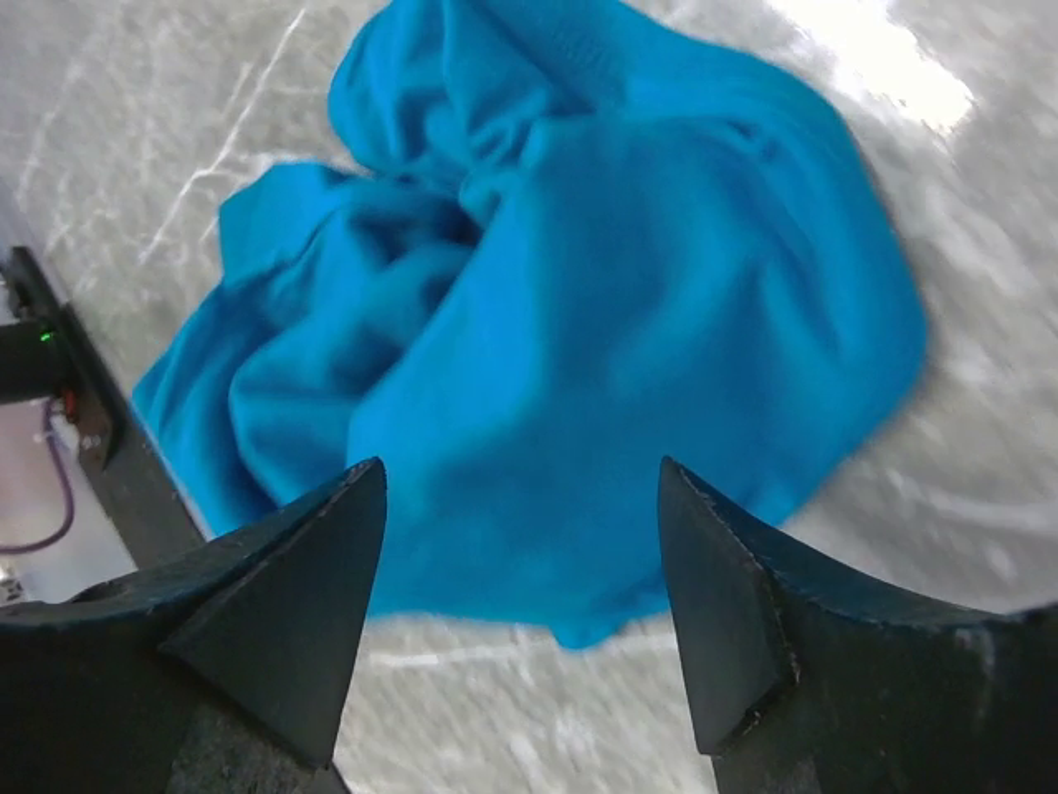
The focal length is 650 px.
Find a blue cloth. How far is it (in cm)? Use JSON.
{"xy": [615, 255], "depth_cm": 14.8}
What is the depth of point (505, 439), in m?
0.155
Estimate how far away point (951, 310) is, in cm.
15.9
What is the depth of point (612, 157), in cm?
15.3
